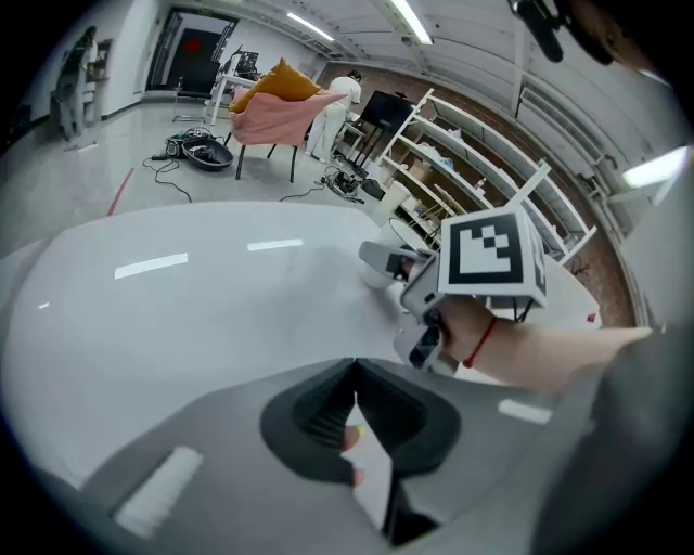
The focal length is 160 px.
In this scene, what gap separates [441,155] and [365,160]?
1.505 metres

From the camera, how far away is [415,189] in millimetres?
2513

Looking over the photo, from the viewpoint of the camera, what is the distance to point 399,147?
2568 mm

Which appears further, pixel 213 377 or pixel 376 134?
pixel 376 134

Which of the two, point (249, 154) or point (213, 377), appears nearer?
point (213, 377)

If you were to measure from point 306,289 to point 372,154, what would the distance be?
12.210 feet

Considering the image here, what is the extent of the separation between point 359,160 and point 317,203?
2.582 m

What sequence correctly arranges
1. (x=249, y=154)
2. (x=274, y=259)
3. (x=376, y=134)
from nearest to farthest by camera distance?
(x=274, y=259), (x=249, y=154), (x=376, y=134)

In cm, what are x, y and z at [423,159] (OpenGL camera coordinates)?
(124.6, 205.6, -237.2)

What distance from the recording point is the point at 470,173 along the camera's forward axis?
2.023 m

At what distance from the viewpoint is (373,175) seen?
2.729 m

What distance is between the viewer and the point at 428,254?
140 millimetres

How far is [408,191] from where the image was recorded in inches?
84.48

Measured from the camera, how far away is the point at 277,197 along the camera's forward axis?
1013mm

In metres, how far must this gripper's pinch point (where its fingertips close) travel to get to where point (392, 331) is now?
0.129

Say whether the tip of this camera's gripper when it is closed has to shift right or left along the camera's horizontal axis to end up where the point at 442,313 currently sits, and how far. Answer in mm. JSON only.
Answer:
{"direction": "right", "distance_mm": 71}

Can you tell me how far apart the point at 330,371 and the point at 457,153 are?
3.324 metres

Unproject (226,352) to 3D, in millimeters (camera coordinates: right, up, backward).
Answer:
(-104, -63, -108)

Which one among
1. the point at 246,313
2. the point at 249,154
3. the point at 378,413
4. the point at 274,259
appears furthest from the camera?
the point at 249,154

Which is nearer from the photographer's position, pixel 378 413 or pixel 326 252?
pixel 378 413

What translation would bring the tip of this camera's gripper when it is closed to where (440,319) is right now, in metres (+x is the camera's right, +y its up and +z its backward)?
(0.072, 0.015, -0.025)

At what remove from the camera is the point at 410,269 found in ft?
0.528

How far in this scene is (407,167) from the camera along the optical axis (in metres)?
2.264

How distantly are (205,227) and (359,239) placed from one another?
26.5cm

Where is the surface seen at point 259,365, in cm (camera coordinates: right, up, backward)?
(-7.9, -7.6, -11.8)

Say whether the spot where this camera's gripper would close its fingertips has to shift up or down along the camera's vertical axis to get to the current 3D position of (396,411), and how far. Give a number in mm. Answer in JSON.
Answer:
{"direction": "down", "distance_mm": 26}

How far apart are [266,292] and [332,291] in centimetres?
8.3
